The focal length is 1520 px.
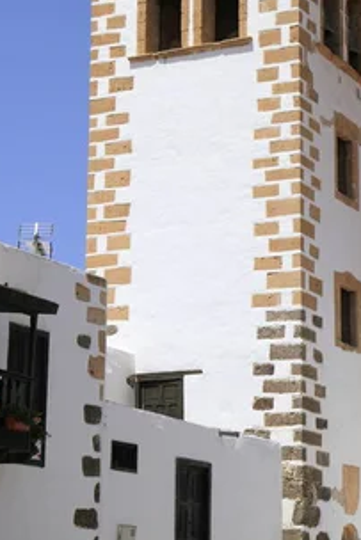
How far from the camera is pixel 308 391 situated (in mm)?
23722

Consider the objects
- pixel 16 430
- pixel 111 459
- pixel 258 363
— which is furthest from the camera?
pixel 258 363

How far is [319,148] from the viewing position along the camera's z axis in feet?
82.7

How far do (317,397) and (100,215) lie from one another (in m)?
4.96

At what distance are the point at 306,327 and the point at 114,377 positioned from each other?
3171 millimetres

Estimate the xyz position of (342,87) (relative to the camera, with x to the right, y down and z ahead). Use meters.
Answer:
(2.83, -3.19, 26.34)

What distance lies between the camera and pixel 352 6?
27.7 metres

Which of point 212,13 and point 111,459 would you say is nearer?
point 111,459

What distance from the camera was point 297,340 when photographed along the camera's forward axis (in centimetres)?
2375

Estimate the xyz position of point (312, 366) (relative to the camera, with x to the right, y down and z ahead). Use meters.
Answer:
(2.07, 1.53, 23.92)

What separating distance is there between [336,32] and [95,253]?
5.81 m

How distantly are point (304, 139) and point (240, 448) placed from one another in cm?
529

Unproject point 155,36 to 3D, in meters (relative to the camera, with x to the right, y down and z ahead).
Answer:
(-0.44, -4.12, 26.60)

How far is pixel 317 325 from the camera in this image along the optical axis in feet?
79.8

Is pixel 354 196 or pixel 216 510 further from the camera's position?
pixel 354 196

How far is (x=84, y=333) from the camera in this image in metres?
19.8

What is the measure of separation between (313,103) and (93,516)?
885 centimetres

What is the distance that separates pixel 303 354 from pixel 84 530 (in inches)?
229

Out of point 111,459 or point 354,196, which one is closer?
point 111,459

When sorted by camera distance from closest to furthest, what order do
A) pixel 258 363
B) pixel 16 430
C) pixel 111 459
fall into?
pixel 16 430
pixel 111 459
pixel 258 363

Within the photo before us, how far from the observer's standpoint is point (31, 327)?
1778cm

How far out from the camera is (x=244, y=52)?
82.9ft

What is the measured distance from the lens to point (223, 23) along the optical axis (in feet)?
88.4
